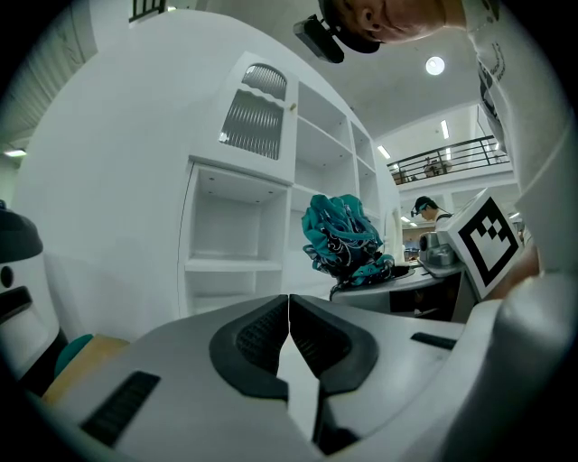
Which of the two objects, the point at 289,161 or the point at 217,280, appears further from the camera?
the point at 217,280

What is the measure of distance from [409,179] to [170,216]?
20.136 ft

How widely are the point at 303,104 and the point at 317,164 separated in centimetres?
38.4

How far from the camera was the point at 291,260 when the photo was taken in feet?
2.430

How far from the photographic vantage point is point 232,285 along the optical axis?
0.561 m

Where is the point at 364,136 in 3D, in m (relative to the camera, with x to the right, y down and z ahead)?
(0.574, -0.714, 0.840)

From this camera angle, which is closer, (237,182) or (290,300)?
(290,300)

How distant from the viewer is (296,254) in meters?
0.762

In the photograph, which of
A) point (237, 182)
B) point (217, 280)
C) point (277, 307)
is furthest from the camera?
point (217, 280)

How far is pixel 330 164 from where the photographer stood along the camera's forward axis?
762mm

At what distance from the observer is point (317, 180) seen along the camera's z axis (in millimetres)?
874

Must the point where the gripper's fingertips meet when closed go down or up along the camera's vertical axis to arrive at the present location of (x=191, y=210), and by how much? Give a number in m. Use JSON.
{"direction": "up", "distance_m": 0.110}

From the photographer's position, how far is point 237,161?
1.207 ft

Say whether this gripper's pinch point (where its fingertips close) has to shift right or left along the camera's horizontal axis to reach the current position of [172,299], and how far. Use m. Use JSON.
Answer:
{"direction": "left", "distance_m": 0.293}

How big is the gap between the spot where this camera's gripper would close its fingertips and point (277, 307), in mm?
26

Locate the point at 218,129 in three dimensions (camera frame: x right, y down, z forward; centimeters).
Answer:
(-22.0, -31.6, 34.1)

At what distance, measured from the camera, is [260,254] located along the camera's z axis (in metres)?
0.592

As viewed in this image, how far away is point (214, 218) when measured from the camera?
0.544 m

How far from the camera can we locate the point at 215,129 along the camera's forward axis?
33.7 cm

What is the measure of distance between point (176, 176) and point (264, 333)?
15.86 inches

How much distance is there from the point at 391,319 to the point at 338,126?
1.072 meters

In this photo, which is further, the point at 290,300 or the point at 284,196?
the point at 284,196

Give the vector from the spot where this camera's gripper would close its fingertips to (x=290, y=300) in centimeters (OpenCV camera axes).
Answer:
(-0.7, 0.3, -0.9)

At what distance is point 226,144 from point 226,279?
0.521 meters

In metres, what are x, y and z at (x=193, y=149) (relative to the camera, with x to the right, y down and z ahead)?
(-0.264, -0.227, 0.303)

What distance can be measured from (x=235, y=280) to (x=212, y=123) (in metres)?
0.611

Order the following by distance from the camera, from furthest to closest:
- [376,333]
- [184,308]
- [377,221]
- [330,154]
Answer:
[377,221]
[330,154]
[184,308]
[376,333]
